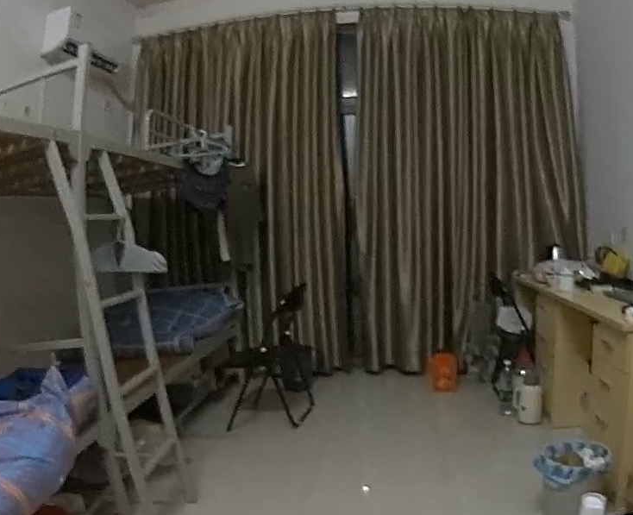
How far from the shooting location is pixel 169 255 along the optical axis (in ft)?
13.171

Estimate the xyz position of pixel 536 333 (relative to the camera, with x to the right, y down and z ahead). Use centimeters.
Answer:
(126.0, 41.1, 284.8)

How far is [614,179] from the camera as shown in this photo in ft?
9.720

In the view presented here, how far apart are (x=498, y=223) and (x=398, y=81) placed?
4.175 feet

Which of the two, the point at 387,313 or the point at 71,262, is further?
the point at 387,313

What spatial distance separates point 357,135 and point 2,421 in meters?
3.070

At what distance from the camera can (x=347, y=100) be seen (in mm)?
3943

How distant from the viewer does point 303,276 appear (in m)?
3.871

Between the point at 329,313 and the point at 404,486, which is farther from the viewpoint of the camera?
the point at 329,313

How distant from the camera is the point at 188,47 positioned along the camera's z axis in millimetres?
3978

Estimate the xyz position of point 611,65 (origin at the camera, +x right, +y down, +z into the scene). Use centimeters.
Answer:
(177.0, -136.2, 292.0)

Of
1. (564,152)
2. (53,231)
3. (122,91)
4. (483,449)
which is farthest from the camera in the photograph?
(122,91)

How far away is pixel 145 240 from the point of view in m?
4.055

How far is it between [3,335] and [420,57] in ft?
10.608

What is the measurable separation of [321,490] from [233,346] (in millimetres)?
1872

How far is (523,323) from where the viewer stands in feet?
9.817

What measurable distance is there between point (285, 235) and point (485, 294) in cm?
148.6

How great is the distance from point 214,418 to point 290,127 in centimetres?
209.8

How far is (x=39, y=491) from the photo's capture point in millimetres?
1138

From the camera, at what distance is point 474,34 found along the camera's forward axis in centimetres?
364.5

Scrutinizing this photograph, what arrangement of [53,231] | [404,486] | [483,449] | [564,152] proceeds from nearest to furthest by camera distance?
1. [404,486]
2. [483,449]
3. [53,231]
4. [564,152]

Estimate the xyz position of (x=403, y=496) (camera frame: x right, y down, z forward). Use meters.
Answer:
(0.330, 0.948, 1.946)
